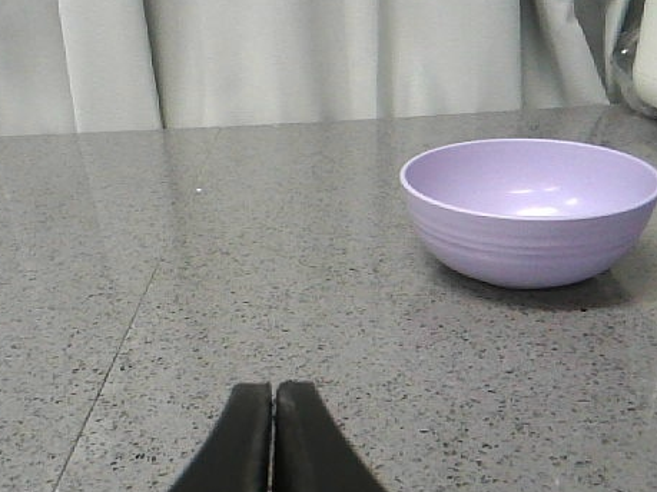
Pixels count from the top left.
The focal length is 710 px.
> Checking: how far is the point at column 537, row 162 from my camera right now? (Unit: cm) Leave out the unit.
47.3
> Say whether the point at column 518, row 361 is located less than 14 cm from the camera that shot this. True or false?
False.
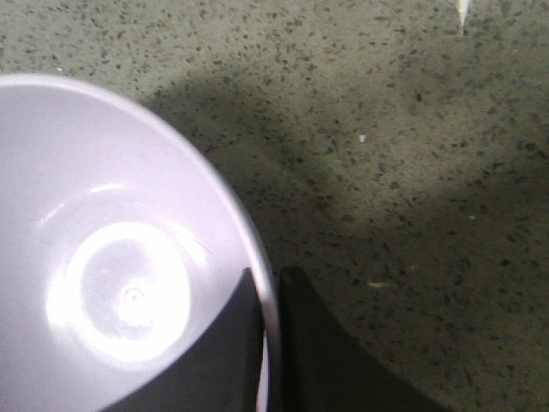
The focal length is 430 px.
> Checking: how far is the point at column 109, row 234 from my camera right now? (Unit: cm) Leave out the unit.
16.7
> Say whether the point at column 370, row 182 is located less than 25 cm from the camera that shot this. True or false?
True.
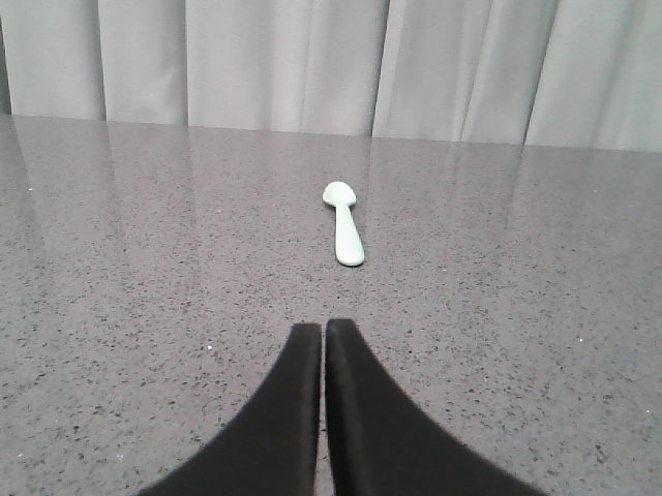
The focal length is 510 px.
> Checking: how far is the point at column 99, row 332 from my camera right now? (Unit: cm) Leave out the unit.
30.2
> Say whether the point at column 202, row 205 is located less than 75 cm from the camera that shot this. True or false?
True.
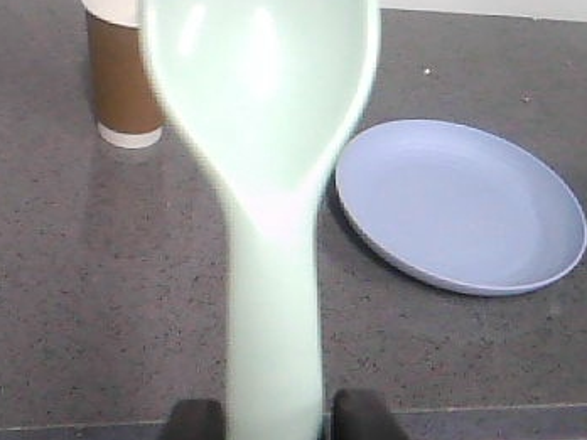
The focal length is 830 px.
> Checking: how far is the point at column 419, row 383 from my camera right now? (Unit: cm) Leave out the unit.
60.2
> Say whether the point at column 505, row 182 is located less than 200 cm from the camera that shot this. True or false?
True.
